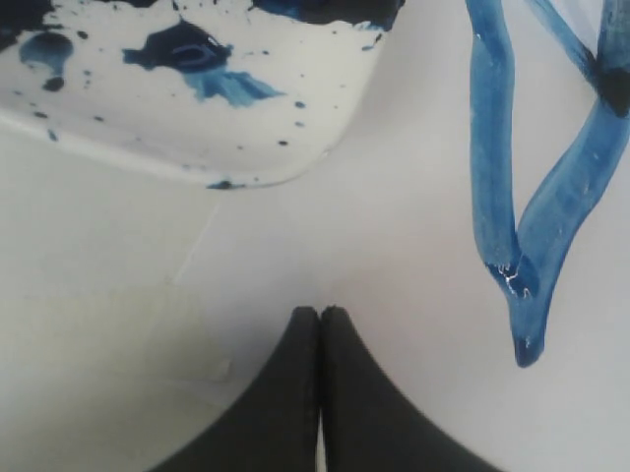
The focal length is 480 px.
pixel x=109, y=142 observed depth	8.8 cm
camera-to-pixel x=87, y=365 distance	10.3 cm
closest to lens, pixel x=222, y=149 or pixel x=428, y=247	pixel x=222, y=149
straight-line distance pixel x=428, y=247 to pixel x=222, y=149	8.6 cm
farther from lens, pixel x=121, y=331 or pixel x=465, y=441	pixel x=465, y=441
